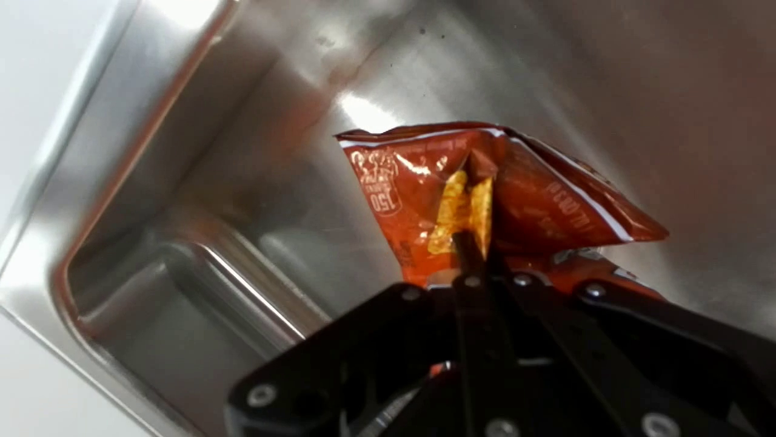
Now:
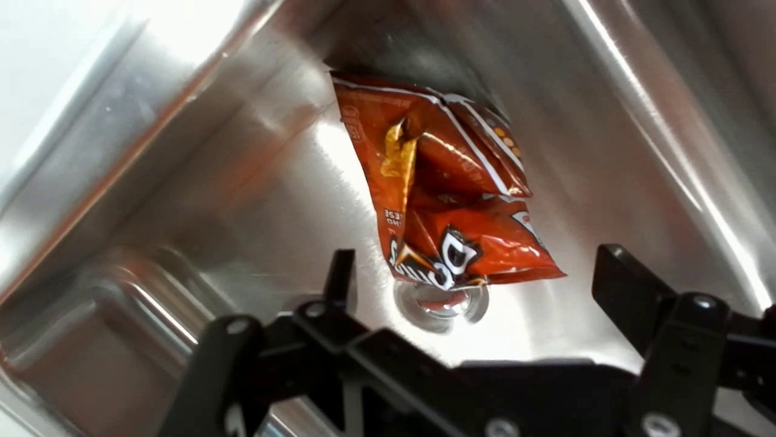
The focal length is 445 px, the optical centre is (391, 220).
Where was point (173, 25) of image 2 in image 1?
out of view
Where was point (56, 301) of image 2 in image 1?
[126, 260]
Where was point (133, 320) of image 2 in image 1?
[204, 283]
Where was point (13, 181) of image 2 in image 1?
[74, 94]
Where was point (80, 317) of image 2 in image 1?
[151, 278]
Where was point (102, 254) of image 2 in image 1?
[169, 210]
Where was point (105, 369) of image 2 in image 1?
[180, 333]
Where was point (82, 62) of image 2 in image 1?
out of view
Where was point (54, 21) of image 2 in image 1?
out of view
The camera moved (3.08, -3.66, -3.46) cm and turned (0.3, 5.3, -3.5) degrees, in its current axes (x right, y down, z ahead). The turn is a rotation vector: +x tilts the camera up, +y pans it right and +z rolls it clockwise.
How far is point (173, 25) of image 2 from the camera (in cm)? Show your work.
In image 1: out of view, so can't triangulate
Depth by eye ≈ 14.4 cm
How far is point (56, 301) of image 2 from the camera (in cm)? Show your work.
In image 1: (126, 260)
Lens distortion: small
Corrected for the turn = (126, 260) rotated by (-0.3, -5.3, 3.5) degrees = (64, 246)
Disparity in y = 246 - 301 = -55 px
Pixels from centre = 246 - 220 = 26 px
Depth = (focal length * move down - pixels from centre * move ahead) / disparity = (445 * (-3.66) - 26 * (-3.46)) / (-55) = (-1628.7 - (-89.96)) / (-55) = -1538.74 / (-55) = 28.0 cm
